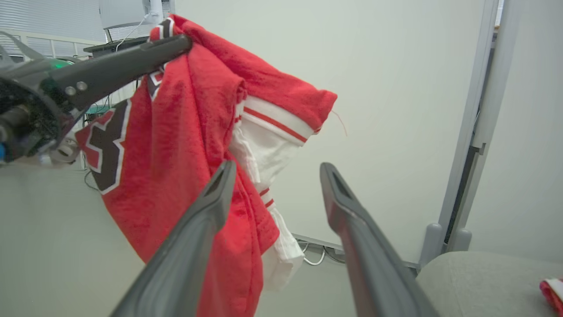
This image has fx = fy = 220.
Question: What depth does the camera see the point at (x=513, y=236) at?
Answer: 57.0 cm.

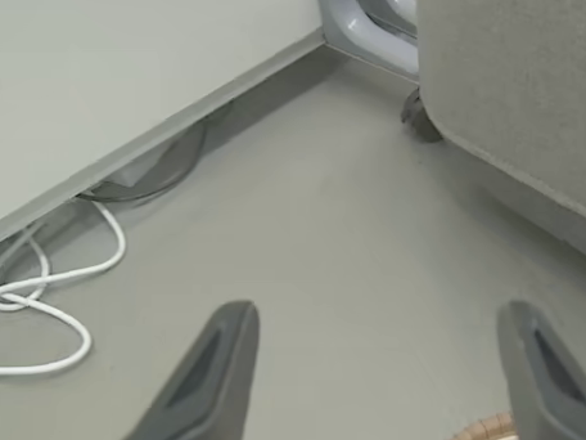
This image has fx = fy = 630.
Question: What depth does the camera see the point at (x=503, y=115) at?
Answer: 43.8 cm.

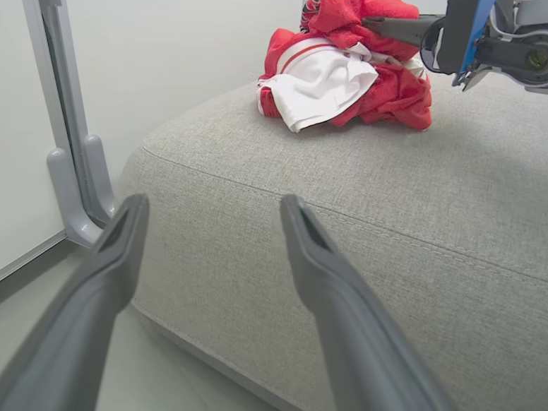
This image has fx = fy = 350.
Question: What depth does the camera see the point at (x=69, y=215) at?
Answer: 61.7 cm.

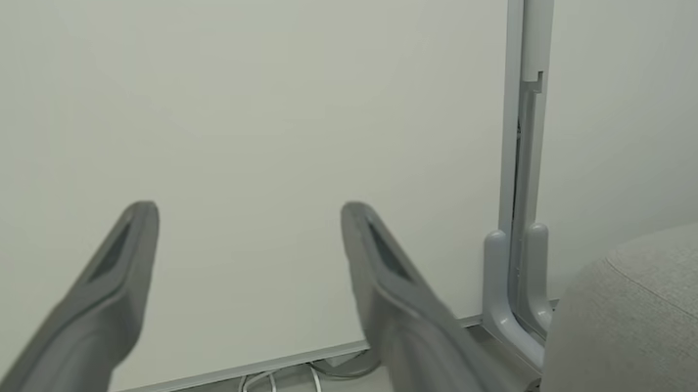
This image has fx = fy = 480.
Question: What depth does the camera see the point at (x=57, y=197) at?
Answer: 60.8 cm.

